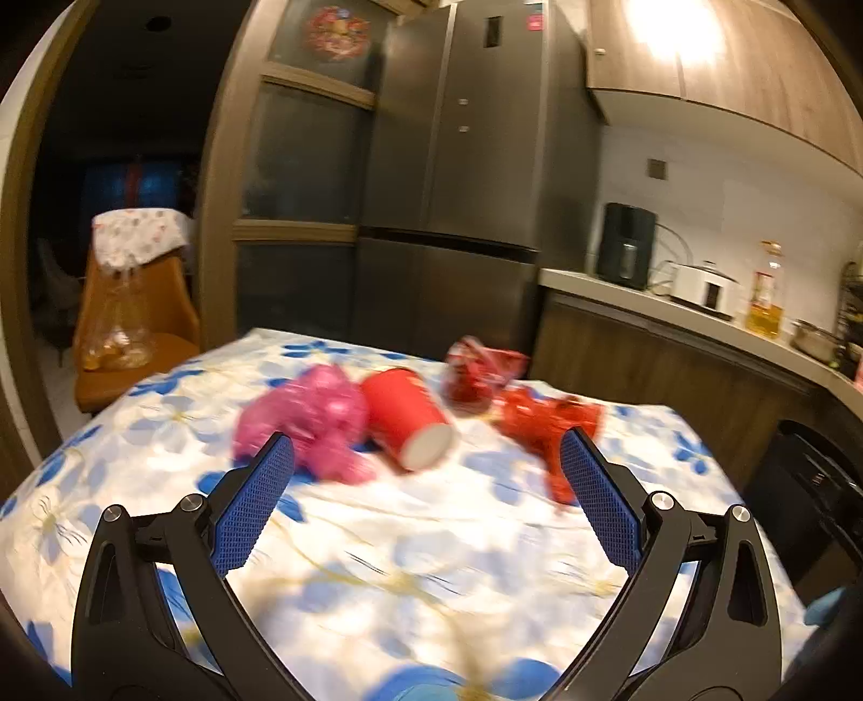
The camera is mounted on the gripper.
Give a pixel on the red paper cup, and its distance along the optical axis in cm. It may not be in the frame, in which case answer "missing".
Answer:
column 408, row 424, 24.9 centimeters
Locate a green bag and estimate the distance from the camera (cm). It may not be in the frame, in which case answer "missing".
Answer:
missing
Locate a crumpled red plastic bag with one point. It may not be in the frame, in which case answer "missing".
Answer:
column 545, row 426
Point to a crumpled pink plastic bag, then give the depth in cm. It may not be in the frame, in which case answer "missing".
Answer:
column 310, row 418, 22.2 centimeters
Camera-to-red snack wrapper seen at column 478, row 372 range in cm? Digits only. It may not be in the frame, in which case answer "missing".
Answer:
34.2
